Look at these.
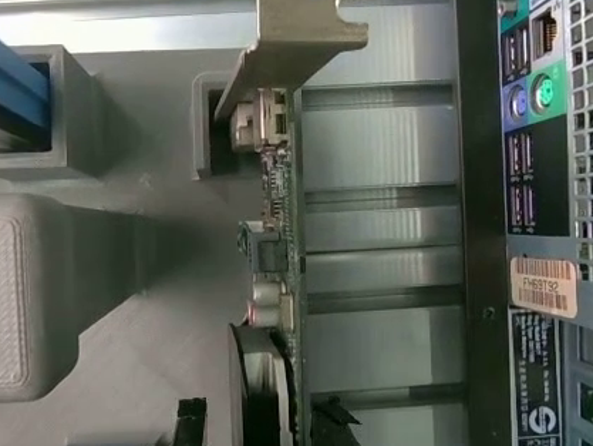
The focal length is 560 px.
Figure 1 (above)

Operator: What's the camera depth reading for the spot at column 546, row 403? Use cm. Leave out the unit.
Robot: 21.4
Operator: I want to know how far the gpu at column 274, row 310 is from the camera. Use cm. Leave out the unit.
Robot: 14.4
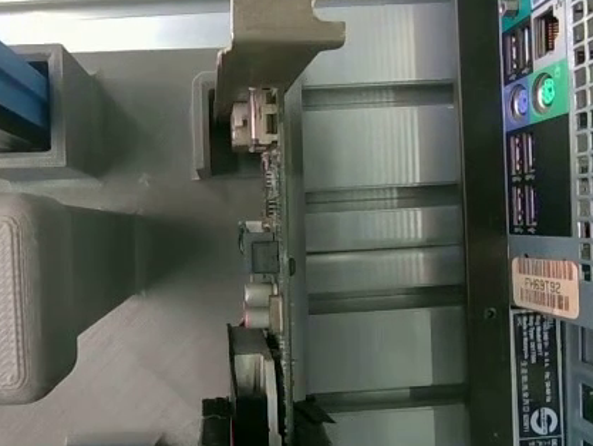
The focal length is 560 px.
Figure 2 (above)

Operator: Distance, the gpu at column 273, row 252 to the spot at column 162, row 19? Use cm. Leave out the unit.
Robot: 11.8
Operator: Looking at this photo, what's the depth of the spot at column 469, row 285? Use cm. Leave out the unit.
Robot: 21.2
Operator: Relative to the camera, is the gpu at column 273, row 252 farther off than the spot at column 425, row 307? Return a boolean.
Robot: false
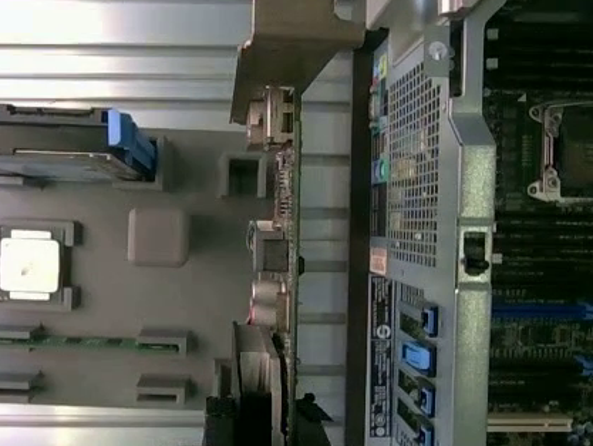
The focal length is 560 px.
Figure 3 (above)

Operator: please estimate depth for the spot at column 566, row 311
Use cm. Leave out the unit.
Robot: 42.9
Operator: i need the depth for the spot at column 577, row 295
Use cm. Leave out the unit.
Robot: 43.2
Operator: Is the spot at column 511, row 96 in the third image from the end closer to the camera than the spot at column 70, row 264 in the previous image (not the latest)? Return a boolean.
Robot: false
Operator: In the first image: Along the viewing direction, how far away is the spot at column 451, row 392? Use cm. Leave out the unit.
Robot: 22.9
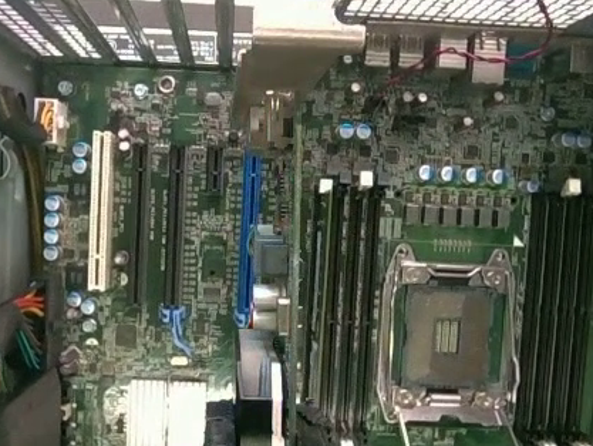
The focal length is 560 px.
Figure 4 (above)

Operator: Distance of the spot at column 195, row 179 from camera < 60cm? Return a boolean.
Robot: true
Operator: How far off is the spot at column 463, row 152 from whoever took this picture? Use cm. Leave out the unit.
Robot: 32.8
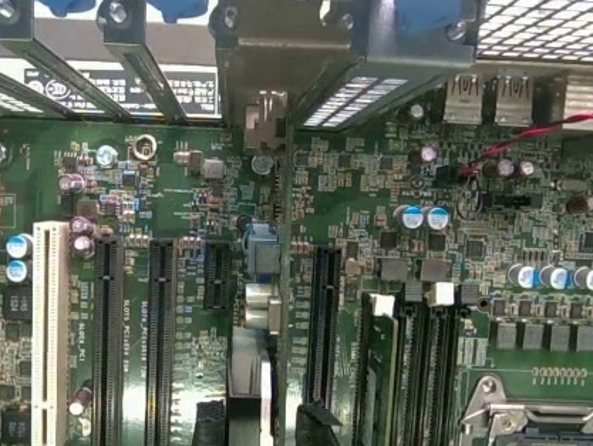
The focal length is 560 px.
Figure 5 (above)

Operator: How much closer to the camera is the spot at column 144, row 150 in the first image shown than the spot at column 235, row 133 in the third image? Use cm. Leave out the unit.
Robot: 20.6
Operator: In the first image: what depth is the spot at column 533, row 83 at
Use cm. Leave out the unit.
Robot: 19.1
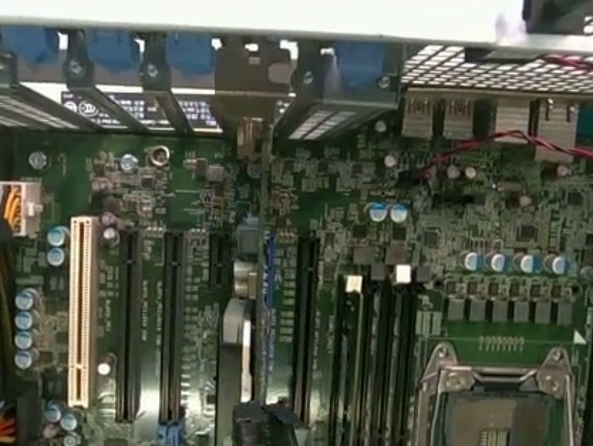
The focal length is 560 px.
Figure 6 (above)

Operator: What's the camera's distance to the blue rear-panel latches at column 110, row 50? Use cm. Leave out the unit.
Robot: 13.3
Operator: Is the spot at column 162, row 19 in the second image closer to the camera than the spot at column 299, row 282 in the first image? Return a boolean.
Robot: false
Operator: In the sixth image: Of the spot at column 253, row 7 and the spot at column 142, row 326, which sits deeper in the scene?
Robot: spot at column 142, row 326
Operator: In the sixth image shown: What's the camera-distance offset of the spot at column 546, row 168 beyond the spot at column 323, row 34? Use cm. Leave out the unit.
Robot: 16.4
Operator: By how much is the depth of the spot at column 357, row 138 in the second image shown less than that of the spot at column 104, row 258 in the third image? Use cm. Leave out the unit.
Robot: 17.8
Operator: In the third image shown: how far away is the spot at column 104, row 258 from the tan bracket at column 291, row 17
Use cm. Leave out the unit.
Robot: 33.1
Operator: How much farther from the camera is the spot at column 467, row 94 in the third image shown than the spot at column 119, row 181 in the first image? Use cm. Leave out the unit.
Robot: 7.3
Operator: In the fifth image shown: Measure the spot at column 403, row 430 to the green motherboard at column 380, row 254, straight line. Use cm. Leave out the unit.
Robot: 7.0
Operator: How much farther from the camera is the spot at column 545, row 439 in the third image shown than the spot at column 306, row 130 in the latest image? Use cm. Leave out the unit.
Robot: 21.1
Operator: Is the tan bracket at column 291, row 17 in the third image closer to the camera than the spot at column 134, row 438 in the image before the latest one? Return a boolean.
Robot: true
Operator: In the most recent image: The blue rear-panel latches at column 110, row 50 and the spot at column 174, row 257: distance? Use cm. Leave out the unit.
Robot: 13.5
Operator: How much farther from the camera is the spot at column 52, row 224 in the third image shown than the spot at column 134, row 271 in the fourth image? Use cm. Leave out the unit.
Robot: 8.7
